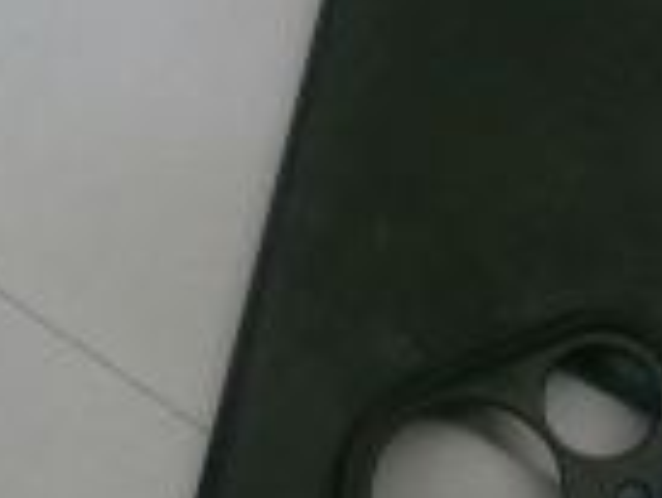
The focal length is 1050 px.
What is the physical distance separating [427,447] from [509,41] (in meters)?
0.074

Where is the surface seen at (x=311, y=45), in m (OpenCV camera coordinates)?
(-0.003, -0.037, 0.198)

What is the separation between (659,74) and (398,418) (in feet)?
0.252

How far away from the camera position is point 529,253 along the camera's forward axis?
0.569 ft

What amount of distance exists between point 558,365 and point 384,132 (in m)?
0.051

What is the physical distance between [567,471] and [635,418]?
18 mm

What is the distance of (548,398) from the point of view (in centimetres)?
17.1

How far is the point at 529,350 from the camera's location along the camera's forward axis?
0.544 feet

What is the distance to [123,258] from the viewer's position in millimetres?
193

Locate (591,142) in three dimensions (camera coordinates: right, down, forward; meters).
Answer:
(0.045, -0.018, 0.181)

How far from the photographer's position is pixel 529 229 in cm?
17.5

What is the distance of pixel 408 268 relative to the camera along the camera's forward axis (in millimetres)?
175

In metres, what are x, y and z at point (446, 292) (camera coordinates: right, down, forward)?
(0.019, 0.007, 0.172)

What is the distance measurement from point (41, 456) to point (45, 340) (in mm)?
21

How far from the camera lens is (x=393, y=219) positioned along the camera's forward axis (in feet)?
0.588

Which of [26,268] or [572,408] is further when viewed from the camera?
[26,268]

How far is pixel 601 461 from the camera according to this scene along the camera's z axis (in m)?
0.157

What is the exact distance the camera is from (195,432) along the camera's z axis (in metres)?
0.178

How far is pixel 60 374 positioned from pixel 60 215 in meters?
0.031
